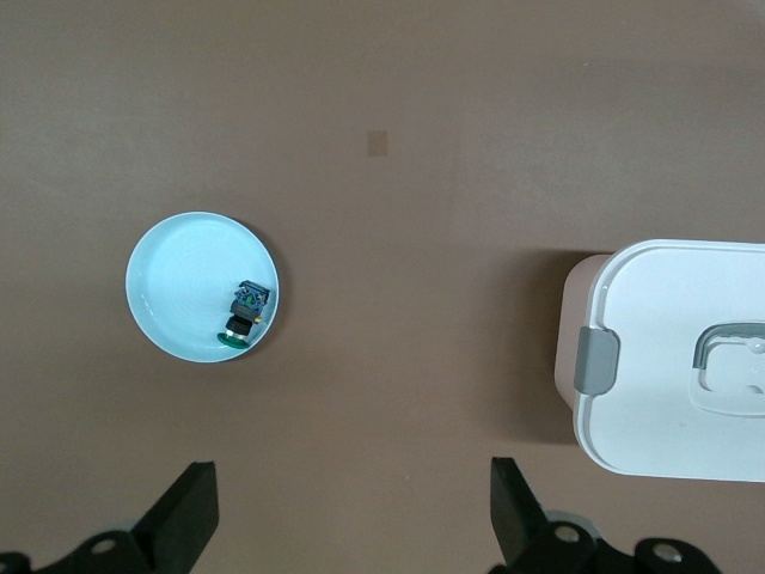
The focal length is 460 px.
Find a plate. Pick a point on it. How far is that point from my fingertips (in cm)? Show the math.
Where the fingertips would meet: at (357, 467), depth ≈ 16.4 cm
Plate: at (189, 263), depth ≈ 57.2 cm
Forward = object depth - fingertip depth = 57.2 - 16.4 = 40.8 cm
Right of the fingertips ≈ -23.3 cm
Down from the fingertips ≈ -9.7 cm
Total distance = sqrt(forward^2 + right^2 + down^2) = sqrt(40.8^2 + (-23.3)^2 + (-9.7)^2) = 48.0 cm
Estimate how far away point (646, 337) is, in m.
0.443
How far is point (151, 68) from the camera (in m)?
0.542
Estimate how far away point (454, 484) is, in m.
0.620
